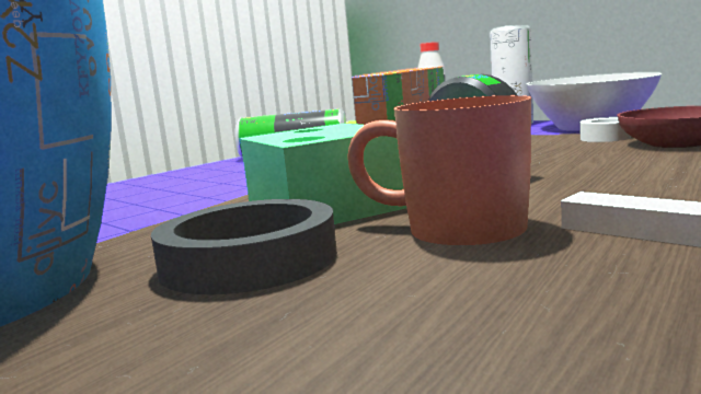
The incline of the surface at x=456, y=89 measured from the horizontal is 90 deg.
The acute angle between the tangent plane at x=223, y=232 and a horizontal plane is 90 deg.
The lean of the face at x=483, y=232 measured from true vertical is 6 deg.
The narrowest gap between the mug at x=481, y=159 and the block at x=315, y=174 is 10 mm.
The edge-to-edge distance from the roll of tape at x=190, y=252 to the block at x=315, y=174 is 5 mm.
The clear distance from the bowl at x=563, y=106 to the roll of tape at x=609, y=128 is 22 mm.
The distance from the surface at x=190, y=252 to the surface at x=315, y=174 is 121 mm.
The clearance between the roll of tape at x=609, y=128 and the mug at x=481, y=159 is 298 mm.
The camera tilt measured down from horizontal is 12 deg.
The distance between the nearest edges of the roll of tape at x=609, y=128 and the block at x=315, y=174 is 289 mm.
